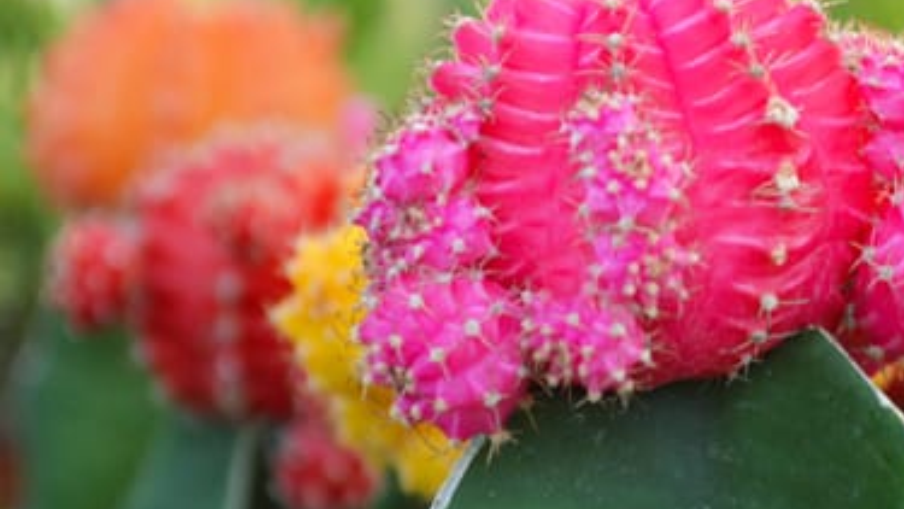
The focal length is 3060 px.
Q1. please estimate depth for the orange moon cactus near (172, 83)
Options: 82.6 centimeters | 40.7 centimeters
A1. 40.7 centimeters

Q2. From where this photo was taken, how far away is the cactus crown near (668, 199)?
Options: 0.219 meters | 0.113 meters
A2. 0.219 meters

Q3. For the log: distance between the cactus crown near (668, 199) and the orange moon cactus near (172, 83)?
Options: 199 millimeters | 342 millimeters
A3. 199 millimeters

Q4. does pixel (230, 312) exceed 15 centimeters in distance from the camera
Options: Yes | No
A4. Yes

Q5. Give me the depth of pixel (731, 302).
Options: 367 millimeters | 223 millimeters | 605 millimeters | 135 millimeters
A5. 223 millimeters

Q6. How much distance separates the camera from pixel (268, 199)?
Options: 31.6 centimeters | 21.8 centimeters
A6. 31.6 centimeters

